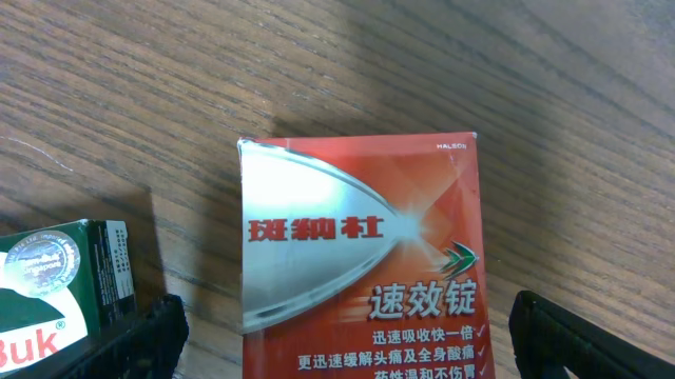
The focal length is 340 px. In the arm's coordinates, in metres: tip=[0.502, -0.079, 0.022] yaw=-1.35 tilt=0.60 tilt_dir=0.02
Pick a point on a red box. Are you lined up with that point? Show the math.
Red box: pixel (359, 232)
Going straight down, the gripper lands at: (335, 310)
Offset right in the picture ≈ 0.006 m
Offset up in the picture ≈ 0.022 m
Picture right, in the arm's axes = (cos(yaw), sin(yaw)) = (cos(-1.35), sin(-1.35)) = (0.219, -0.976)
Picture up, in the arm's axes = (-sin(yaw), cos(yaw)) = (0.976, 0.219)
Move = offset right * picture right + offset up * picture up = 0.006 * (0.219, -0.976) + 0.022 * (0.976, 0.219) = (0.023, -0.001) m
Target = tip + move = (0.502, -0.079) + (0.023, -0.001) = (0.525, -0.080) m
Length of the move = sqrt(0.023^2 + (-0.001)^2) = 0.023 m
Lined up (within 0.02 m)? 0.023 >= 0.02, so no
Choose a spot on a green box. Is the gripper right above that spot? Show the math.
Green box: pixel (53, 279)
Going straight down, the gripper lands at: (335, 310)
Offset right in the picture ≈ -0.075 m
Offset up in the picture ≈ 0.008 m
Picture right, in the arm's axes = (cos(yaw), sin(yaw)) = (cos(-1.35), sin(-1.35)) = (0.219, -0.976)
Picture up, in the arm's axes = (-sin(yaw), cos(yaw)) = (0.976, 0.219)
Move = offset right * picture right + offset up * picture up = -0.075 * (0.219, -0.976) + 0.008 * (0.976, 0.219) = (-0.009, 0.075) m
Target = tip + move = (0.502, -0.079) + (-0.009, 0.075) = (0.493, -0.004) m
Length of the move = sqrt((-0.009)^2 + 0.075^2) = 0.076 m
Lined up (within 0.02 m)? 0.076 >= 0.02, so no
